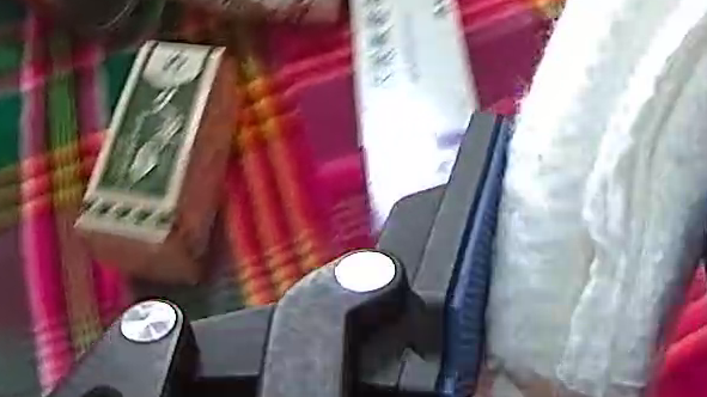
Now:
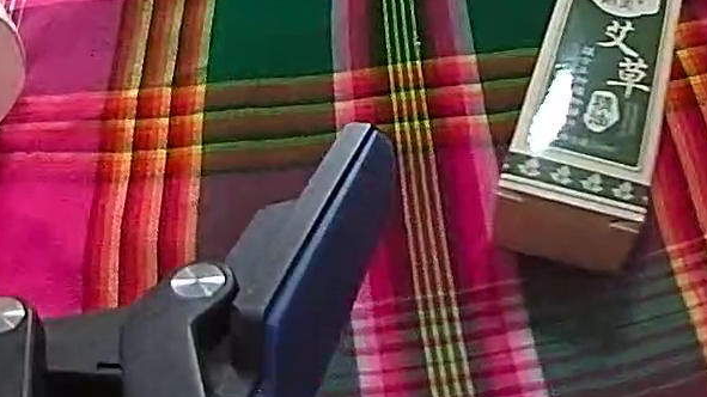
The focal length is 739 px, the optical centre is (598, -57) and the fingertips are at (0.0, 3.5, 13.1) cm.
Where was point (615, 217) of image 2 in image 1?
[147, 239]
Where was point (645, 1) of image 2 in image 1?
[189, 70]
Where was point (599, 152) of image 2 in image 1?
[139, 192]
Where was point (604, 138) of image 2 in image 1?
[144, 181]
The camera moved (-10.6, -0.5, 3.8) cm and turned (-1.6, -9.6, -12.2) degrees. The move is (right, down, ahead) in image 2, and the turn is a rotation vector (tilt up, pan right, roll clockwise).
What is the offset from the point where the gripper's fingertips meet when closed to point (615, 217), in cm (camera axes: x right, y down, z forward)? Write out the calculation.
Match in image 1: (147, 239)
Lens distortion: too large to triangulate
Depth by eye ≈ 13.7 cm
Right of the camera ≈ 0.3 cm
Down from the camera ≈ 5.3 cm
Offset = (right, down, depth) − fingertips = (0.3, 5.3, 13.7) − (0.0, 3.5, 13.1) = (0.3, 1.8, 0.6) cm
If I closed now, would that point be between the fingertips? no
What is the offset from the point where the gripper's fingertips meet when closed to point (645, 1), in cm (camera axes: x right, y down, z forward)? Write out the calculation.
Match in image 1: (189, 70)
Lens distortion: too large to triangulate
Depth by eye ≈ 17.9 cm
Right of the camera = (x − centre x) × depth / focal length = (645 − 598) × 17.9 / 739 = 1.1 cm
Down from the camera = (y − centre y) × depth / focal length = (1 − (-57)) × 17.9 / 739 = 1.4 cm
Offset = (right, down, depth) − fingertips = (1.1, 1.4, 17.9) − (0.0, 3.5, 13.1) = (1.1, -2.1, 4.8) cm
If I closed now, would that point be between the fingertips? no
